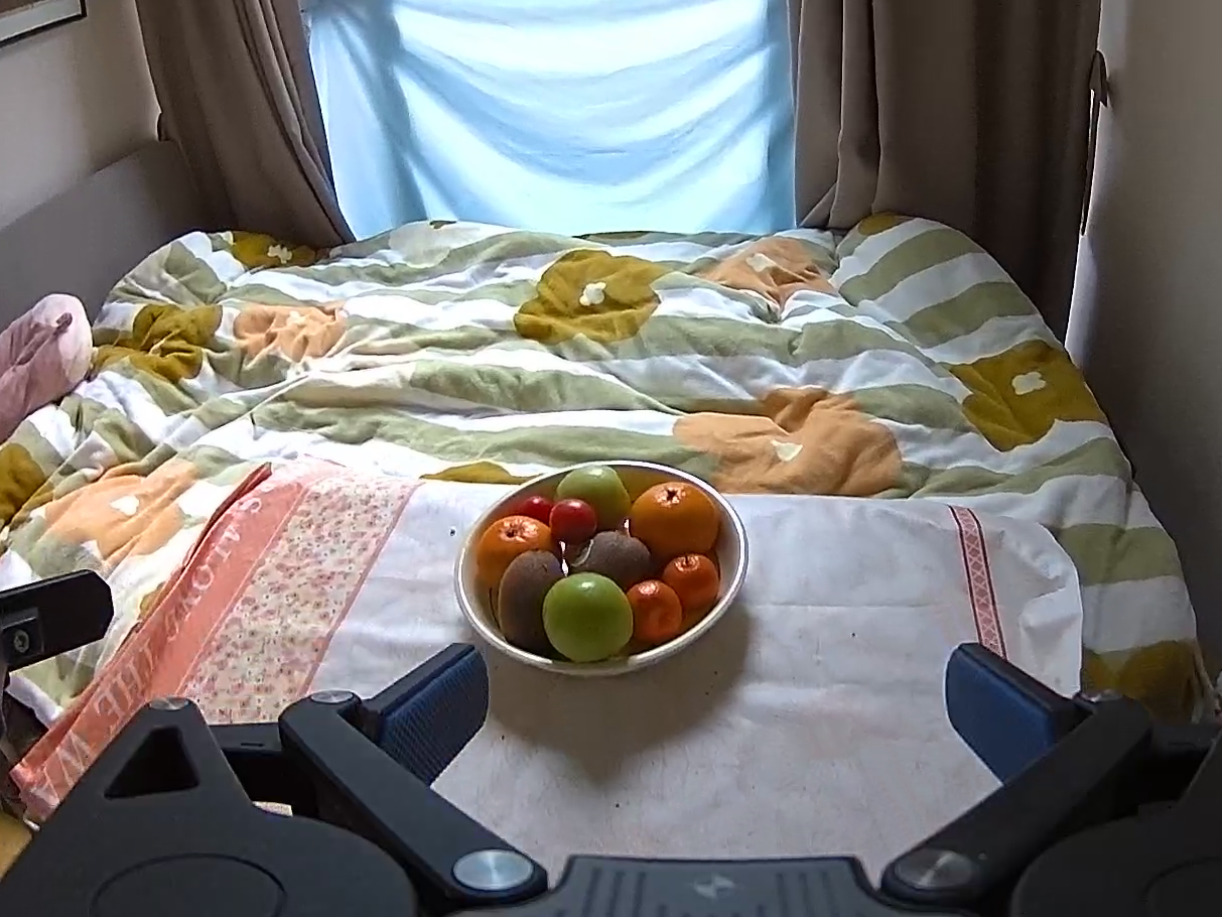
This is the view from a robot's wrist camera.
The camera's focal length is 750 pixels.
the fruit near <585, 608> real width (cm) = 5
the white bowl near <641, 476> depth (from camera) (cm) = 58
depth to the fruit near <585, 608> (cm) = 43
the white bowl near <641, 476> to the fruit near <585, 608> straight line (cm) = 17
